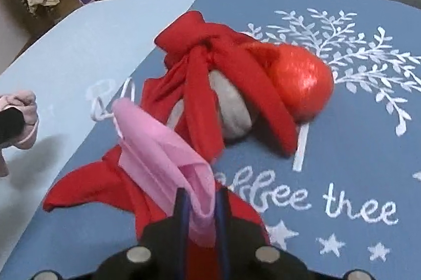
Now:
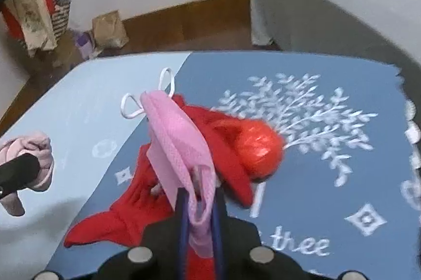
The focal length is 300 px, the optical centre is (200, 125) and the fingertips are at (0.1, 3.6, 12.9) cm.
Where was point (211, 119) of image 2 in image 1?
[240, 40]
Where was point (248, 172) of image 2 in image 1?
[290, 109]
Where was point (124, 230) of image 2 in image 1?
[121, 187]
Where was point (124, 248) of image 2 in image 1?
[122, 218]
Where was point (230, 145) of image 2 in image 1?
[266, 72]
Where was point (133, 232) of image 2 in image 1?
[132, 191]
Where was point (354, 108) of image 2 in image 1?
[401, 49]
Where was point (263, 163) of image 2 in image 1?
[309, 97]
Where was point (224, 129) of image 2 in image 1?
[257, 52]
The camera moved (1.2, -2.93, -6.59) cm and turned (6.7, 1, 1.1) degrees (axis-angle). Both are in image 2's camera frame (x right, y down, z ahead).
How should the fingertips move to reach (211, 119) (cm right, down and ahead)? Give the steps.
Same point in image 1: (240, 40)
Lens distortion: small
With the camera's turn undone = (240, 40) rotated by (-6.7, -1, -1.1) degrees = (232, 76)
Parallax in y = 76 − 119 = -43 px
Pixels from centre = 76 − 125 = -49 px
Depth = (focal length × move down − pixels from centre × move ahead) ÷ parallax = (300 × (-2.93) − (-49) × (-6.59)) ÷ (-43) = (-879 − 322.91) ÷ (-43) = -1201.91 ÷ (-43) = 28.0 cm
Right of the camera = (x − centre x) × depth ÷ focal length = (211 − 200) × 28.0 ÷ 300 = 1.0 cm
Down from the camera = (y − centre y) × depth ÷ focal length = (119 − 125) × 28.0 ÷ 300 = -0.6 cm
From the fingertips = (right, down, depth) − fingertips = (1.0, -0.6, 28.0) − (0.1, 3.6, 12.9) = (0.9, -4.2, 15.1) cm
Is that point where the fingertips would close? no
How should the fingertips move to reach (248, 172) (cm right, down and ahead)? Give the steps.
Same point in image 1: (290, 109)
Lens distortion: small
With the camera's turn undone = (290, 109) rotated by (-6.7, -1, -1.1) degrees = (284, 142)
Parallax in x = 284 − 248 = 36 px
Pixels from centre = 284 − 200 = 84 px
Depth = (focal length × move right − pixels from centre × move ahead) ÷ parallax = (300 × 1.2 − 84 × (-6.59)) ÷ 36 = (360 − (-553.56)) ÷ 36 = 913.56 ÷ 36 = 25.4 cm
Right of the camera = (x − centre x) × depth ÷ focal length = (248 − 200) × 25.4 ÷ 300 = 4.1 cm
Down from the camera = (y − centre y) × depth ÷ focal length = (172 − 125) × 25.4 ÷ 300 = 4.0 cm
From the fingertips = (right, down, depth) − fingertips = (4.1, 4.0, 25.4) − (0.1, 3.6, 12.9) = (4.0, 0.4, 12.5) cm
Is that point where the fingertips would close? no
